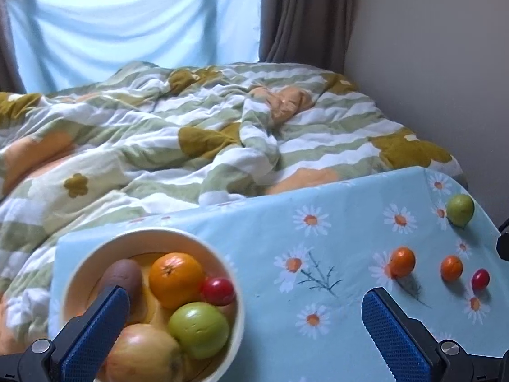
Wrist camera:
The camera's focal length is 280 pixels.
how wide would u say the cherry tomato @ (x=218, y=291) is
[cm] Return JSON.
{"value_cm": 3.1}
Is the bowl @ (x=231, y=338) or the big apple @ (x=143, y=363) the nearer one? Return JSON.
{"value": "big apple"}
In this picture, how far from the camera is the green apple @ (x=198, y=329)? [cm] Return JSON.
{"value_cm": 21.8}
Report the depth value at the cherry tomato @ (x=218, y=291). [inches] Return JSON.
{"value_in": 10.0}
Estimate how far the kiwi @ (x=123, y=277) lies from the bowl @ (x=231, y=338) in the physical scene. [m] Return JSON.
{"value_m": 0.126}
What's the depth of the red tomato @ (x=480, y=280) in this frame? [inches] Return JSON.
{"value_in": 11.3}
